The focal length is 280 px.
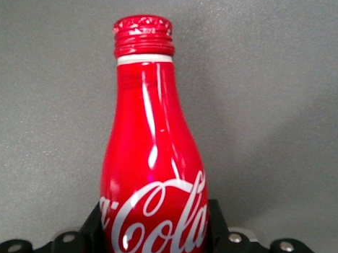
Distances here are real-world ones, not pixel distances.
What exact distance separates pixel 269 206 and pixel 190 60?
95 millimetres

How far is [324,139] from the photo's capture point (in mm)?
155

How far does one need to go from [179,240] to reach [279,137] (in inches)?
3.36

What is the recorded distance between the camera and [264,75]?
154 mm

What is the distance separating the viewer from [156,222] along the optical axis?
0.104 m

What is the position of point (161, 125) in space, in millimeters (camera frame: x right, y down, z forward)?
(-3, -1, 110)

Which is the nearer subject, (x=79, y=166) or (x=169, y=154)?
(x=169, y=154)

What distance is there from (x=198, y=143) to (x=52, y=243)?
8.8cm

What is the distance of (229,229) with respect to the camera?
117 millimetres

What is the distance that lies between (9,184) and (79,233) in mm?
84

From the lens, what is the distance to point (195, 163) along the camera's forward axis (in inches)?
4.48

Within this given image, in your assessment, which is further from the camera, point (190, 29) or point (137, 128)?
point (190, 29)

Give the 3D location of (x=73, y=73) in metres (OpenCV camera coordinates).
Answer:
(-0.056, -0.031, 0.162)

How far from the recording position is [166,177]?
4.17 inches

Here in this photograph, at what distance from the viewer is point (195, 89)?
15.7 centimetres

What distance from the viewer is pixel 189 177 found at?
110 mm

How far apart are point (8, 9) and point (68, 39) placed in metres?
0.041

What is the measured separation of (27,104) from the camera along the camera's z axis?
16.6 centimetres

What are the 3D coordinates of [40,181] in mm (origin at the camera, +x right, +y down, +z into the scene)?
(-78, 33, 169)

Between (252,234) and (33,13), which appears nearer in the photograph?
(252,234)

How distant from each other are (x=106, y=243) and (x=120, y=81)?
6.7 cm
